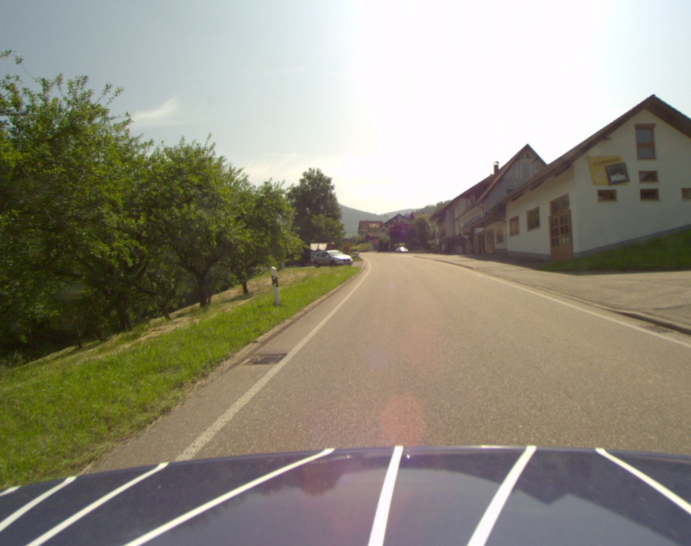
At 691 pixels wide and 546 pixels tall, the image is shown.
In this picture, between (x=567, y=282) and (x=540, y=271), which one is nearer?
(x=567, y=282)

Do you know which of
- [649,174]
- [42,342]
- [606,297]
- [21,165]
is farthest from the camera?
[42,342]

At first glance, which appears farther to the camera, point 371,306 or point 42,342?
point 42,342

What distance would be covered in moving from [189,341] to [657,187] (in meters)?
24.3

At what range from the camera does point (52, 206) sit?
31.5 feet

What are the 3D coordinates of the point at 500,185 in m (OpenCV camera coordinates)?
(18.51, -10.24, 43.36)

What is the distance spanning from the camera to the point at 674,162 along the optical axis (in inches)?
760

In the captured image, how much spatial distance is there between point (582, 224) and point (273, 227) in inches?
644

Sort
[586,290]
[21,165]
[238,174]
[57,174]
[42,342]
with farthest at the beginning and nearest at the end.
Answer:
[42,342]
[238,174]
[586,290]
[57,174]
[21,165]

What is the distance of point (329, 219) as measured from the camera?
260ft

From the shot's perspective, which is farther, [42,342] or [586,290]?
[42,342]

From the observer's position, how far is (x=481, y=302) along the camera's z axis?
10.7 metres

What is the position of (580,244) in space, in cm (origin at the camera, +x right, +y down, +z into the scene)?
(1304, -153, 1991)

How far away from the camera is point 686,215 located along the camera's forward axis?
63.2 ft

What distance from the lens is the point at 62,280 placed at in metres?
14.1

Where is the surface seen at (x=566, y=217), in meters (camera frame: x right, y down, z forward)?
(14.61, -3.61, 23.70)

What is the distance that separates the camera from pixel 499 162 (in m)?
52.0

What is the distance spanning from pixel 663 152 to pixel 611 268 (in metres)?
9.62

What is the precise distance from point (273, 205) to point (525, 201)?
2016 cm

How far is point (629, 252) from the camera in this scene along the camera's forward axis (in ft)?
53.9

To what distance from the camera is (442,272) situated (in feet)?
73.5

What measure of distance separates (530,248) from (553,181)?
234 inches

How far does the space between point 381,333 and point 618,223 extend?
1911 cm
